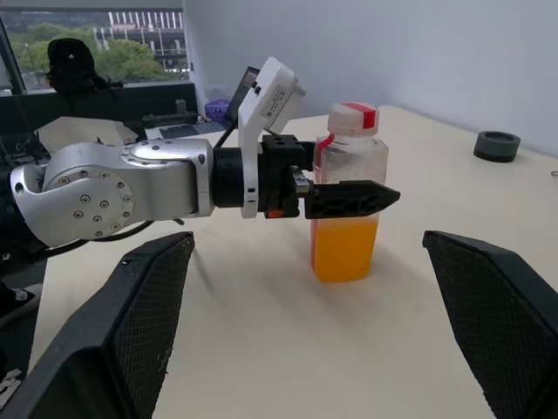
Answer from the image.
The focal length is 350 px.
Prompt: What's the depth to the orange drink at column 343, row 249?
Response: Approx. 31.3cm.

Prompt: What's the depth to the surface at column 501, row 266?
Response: Approx. 7.3cm.

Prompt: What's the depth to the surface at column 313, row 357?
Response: Approx. 26.1cm.

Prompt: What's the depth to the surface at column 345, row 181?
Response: Approx. 27.5cm.

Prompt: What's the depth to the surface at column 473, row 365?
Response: Approx. 7.8cm.

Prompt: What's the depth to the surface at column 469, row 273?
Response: Approx. 8.1cm.

